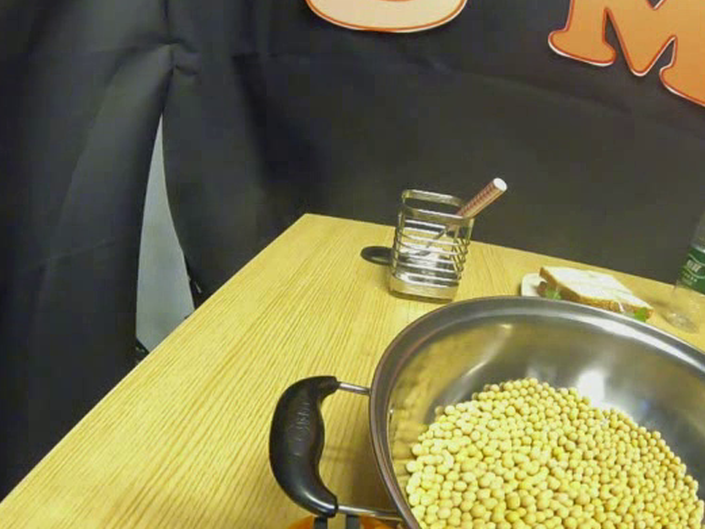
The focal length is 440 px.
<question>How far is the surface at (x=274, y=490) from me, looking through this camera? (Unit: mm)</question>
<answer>196 millimetres</answer>
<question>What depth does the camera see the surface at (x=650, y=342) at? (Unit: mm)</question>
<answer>276 millimetres</answer>
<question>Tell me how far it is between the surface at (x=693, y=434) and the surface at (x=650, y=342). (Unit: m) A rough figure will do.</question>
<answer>0.09 metres</answer>
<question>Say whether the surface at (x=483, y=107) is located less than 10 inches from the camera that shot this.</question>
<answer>No</answer>
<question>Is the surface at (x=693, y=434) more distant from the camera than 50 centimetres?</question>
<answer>No</answer>
